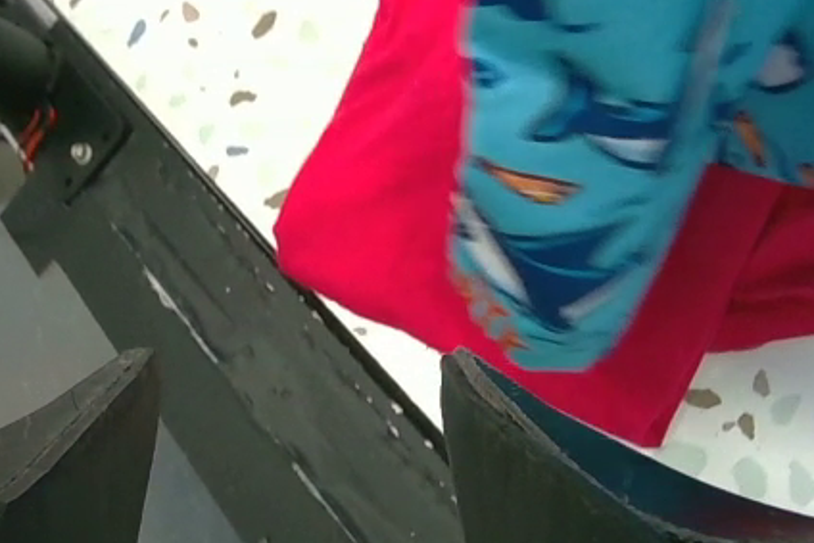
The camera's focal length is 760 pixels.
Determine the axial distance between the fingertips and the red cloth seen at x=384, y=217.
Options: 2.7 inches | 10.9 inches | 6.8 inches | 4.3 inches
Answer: 6.8 inches
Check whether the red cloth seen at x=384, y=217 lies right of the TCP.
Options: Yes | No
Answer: Yes
